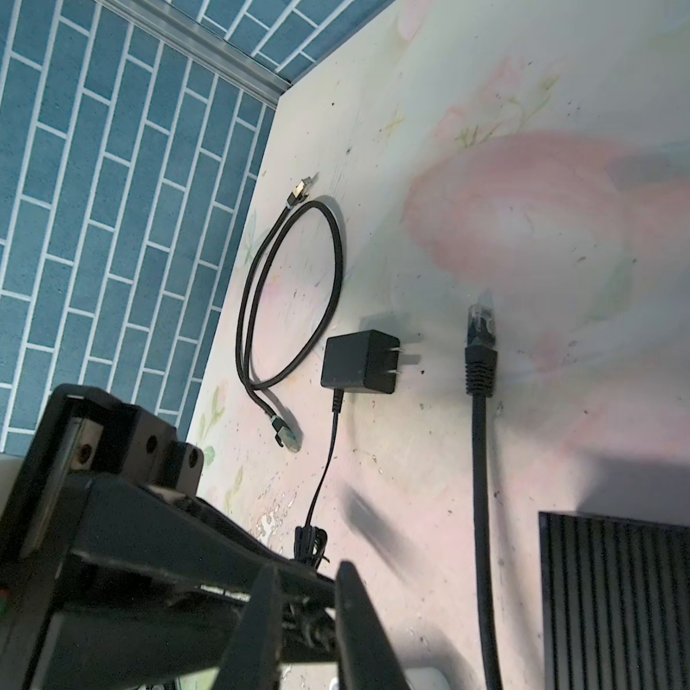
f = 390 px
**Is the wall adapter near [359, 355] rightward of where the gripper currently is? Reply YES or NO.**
YES

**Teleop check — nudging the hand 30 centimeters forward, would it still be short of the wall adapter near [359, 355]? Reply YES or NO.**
NO

